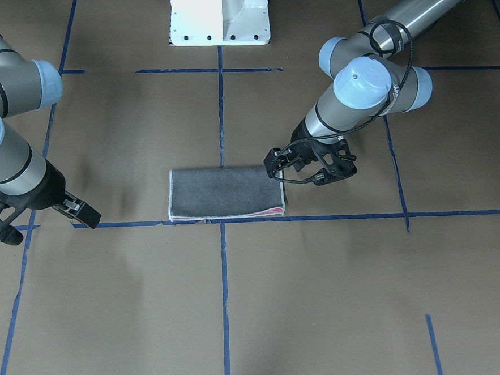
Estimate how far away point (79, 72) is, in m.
0.971
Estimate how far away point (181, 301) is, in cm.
76.5
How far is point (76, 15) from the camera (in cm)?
105.3
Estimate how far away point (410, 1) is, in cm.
73.9
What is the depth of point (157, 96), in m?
0.960
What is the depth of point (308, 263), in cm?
80.6
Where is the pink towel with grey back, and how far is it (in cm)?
(196, 194), 84.6 cm
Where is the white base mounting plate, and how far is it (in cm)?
(209, 5), 99.9 cm
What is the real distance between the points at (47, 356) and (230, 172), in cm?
49.4
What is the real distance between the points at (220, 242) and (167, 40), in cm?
55.9
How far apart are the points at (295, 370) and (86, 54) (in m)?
0.879
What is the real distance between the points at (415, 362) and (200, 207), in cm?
51.2
